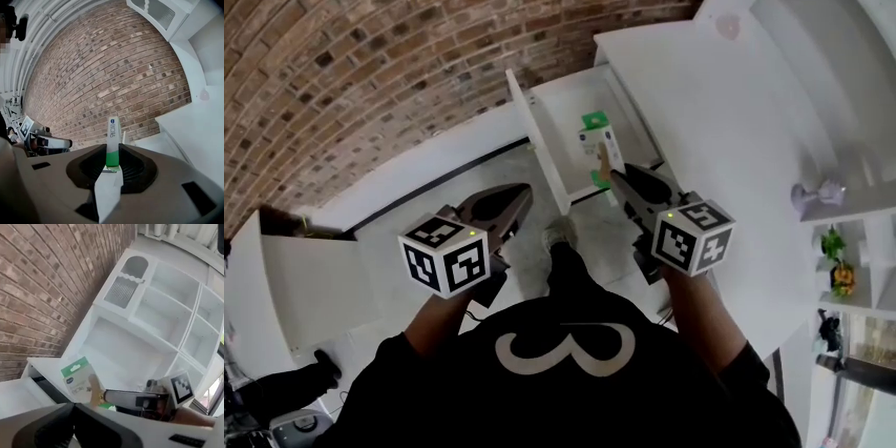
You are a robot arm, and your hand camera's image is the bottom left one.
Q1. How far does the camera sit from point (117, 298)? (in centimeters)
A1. 83.9

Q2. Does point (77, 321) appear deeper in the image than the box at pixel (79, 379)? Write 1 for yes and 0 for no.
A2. 1

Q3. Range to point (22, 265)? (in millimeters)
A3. 314

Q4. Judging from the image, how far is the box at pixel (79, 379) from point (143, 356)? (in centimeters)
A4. 89.6

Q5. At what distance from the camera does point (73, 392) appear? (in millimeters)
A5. 195

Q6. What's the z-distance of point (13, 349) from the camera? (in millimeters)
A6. 428

